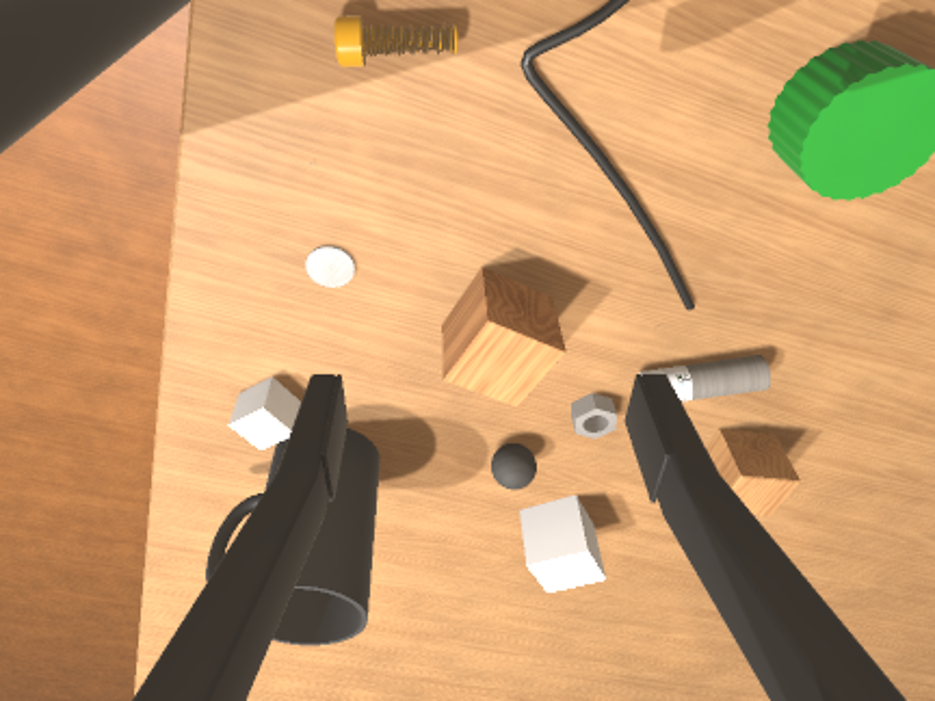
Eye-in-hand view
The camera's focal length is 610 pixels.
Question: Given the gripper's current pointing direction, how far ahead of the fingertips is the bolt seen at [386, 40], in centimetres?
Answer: approx. 15.4 cm

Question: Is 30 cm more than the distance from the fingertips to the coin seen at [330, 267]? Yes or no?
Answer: yes

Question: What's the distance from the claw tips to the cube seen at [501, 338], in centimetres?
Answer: approx. 15.7 cm

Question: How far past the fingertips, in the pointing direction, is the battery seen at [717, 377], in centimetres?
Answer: approx. 16.4 cm

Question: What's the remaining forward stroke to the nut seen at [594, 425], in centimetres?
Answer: approx. 17.6 cm

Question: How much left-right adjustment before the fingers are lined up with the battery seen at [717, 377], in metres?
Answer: 0.151 m to the right

